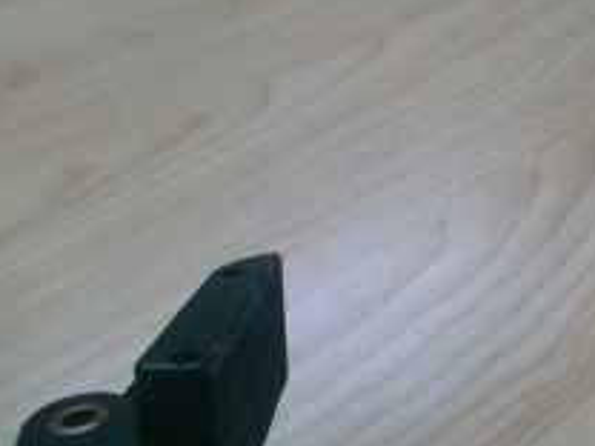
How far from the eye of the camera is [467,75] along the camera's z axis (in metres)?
0.28

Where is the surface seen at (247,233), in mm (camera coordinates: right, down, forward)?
(-17, 4, 229)

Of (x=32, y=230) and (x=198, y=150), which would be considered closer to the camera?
(x=32, y=230)

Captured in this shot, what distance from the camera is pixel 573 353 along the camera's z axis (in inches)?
7.79

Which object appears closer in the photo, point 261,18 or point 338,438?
point 338,438

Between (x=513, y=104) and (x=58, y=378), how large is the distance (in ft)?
0.69

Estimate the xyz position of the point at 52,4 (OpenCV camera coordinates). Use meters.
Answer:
(-0.108, -0.098, 0.306)

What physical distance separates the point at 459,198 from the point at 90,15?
186 millimetres

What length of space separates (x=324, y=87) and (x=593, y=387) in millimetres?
165

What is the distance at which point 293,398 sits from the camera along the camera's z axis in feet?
0.63

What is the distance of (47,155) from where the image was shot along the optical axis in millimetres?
251

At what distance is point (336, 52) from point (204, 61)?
5.8cm

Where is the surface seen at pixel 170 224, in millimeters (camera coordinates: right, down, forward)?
(-44, 1, 231)

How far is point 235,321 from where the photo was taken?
0.266 ft

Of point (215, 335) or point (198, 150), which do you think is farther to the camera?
point (198, 150)

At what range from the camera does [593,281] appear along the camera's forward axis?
0.707ft

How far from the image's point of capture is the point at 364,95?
10.77 inches

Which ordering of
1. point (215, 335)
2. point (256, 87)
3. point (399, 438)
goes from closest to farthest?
1. point (215, 335)
2. point (399, 438)
3. point (256, 87)

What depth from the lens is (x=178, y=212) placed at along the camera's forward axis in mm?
234

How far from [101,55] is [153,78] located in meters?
0.03

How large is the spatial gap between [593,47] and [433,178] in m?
0.13

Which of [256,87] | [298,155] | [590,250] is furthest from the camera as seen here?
[256,87]

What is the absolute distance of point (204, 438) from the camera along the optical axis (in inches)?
2.85
